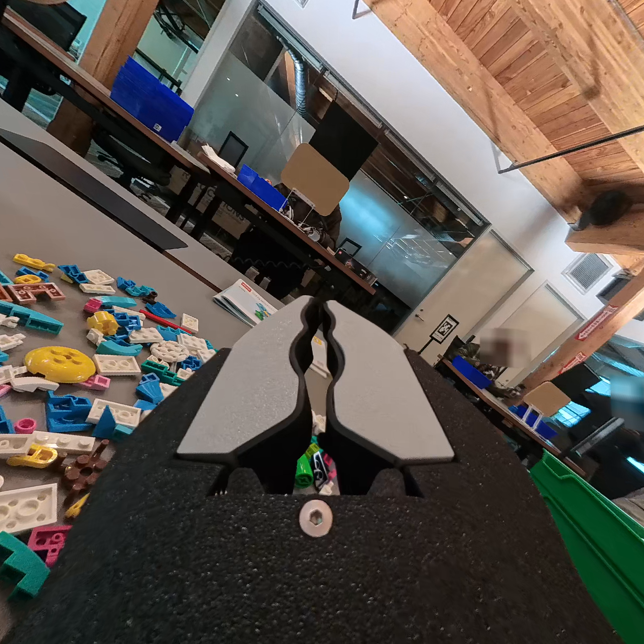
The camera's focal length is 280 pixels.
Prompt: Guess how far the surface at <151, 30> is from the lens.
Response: Approximately 326 centimeters

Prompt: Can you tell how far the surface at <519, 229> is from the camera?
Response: Approximately 381 centimeters

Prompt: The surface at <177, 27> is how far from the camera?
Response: Approximately 328 centimeters

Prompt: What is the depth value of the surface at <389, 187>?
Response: Approximately 365 centimeters

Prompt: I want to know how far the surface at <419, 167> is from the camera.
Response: Approximately 360 centimeters

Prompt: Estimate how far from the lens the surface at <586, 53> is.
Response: Approximately 215 centimeters

